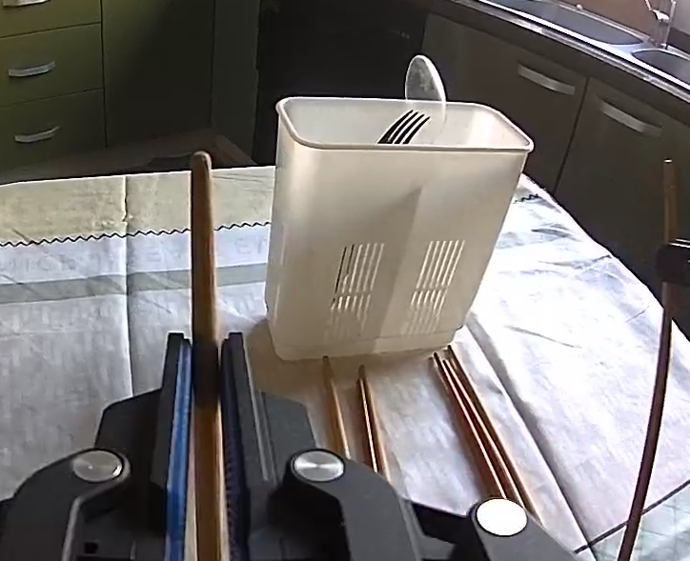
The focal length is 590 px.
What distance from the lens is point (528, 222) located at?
573 millimetres

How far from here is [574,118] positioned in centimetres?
99.6

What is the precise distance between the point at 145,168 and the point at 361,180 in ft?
5.58

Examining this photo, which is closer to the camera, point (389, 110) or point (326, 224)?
point (326, 224)

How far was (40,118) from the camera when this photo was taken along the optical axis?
156.9cm

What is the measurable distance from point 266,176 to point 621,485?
0.42 meters

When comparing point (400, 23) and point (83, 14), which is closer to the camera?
point (400, 23)

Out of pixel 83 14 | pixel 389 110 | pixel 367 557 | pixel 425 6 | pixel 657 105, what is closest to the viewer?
pixel 367 557

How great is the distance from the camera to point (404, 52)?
1244 mm

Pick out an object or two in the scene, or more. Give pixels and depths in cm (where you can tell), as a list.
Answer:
- dark chopstick (659, 405)
- table (34, 270): 39.6 cm

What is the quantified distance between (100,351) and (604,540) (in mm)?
338

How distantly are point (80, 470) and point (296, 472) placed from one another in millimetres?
32

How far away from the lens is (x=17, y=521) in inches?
2.49

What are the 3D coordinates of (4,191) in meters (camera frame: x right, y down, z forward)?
(-0.309, -0.078, 0.468)

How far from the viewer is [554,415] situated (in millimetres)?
376

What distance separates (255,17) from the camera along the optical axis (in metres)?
1.60

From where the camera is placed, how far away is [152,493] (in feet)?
0.26

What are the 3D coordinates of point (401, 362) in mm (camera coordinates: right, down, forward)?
(40, 55, 397)
